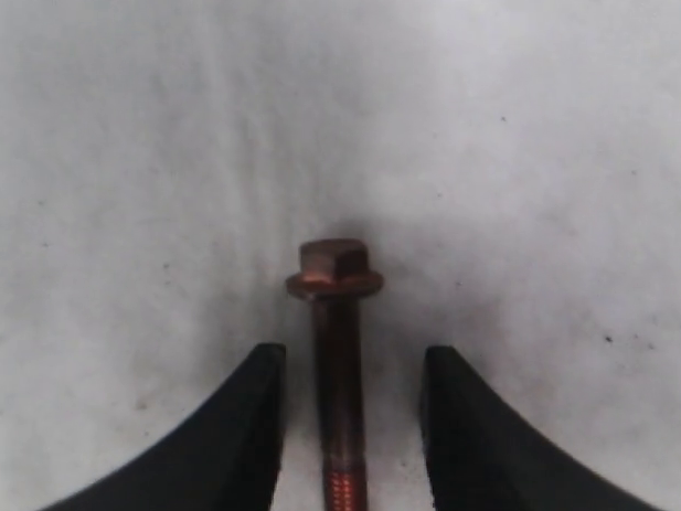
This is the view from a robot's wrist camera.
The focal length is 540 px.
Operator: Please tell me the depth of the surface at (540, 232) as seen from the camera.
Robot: 12.3 centimeters
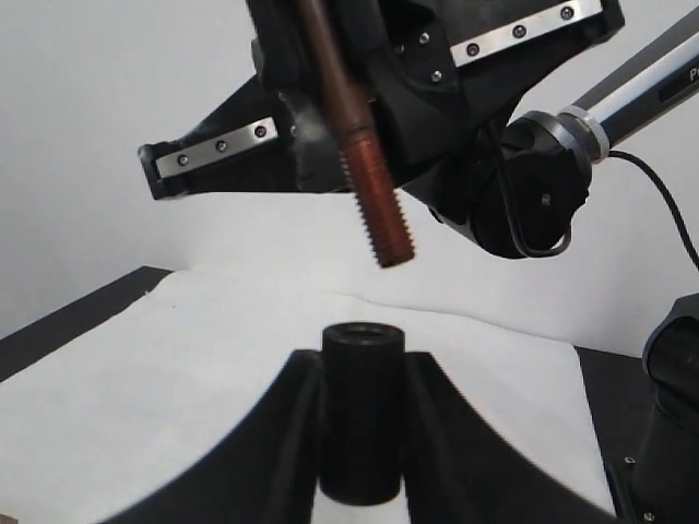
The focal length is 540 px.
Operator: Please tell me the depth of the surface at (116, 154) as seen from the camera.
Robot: 81.0 centimeters
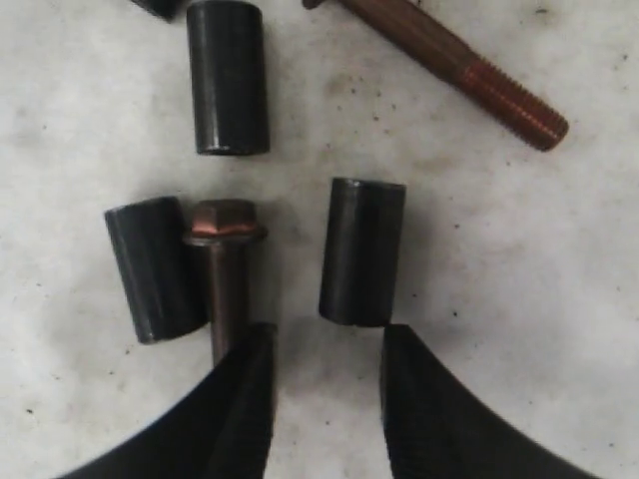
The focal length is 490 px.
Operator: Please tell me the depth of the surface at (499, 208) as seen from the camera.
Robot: 12.2 centimeters
